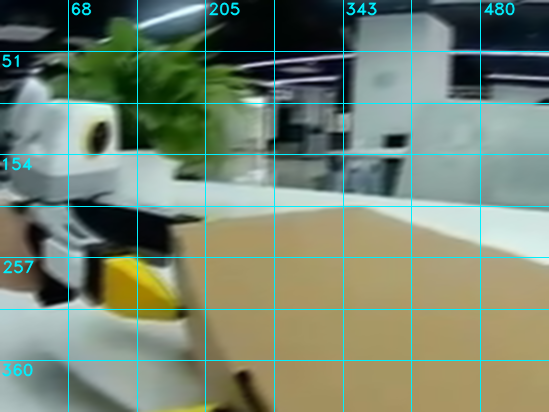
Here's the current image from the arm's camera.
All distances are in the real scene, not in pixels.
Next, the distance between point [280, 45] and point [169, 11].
5 feet

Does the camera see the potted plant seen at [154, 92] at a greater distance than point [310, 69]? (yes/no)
No

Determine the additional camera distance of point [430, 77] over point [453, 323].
14 feet

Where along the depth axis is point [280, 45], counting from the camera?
17 feet

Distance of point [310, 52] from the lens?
17 feet

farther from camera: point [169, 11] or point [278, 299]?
Point [169, 11]

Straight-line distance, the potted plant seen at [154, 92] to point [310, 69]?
16 feet

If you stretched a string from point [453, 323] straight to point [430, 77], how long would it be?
16 feet

